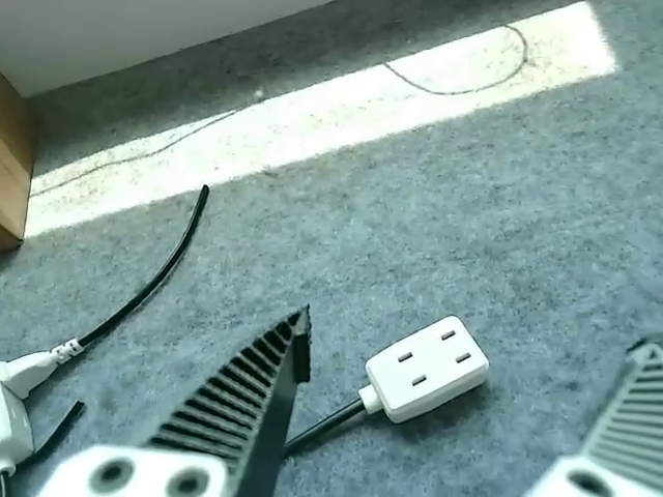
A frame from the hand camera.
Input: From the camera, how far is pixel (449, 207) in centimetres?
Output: Estimated at 26.2cm.
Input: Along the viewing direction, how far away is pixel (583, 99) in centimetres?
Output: Looks like 28.4cm.
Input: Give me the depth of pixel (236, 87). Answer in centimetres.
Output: Roughly 35.3cm.
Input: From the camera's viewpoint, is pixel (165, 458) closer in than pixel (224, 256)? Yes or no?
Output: Yes.
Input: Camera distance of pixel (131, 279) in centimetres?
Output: Pixel (131, 279) sits about 28.0cm away.
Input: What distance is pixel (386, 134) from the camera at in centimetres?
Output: It's about 30.0cm away.
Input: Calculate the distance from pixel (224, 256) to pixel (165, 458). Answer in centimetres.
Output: Approximately 20.5cm.
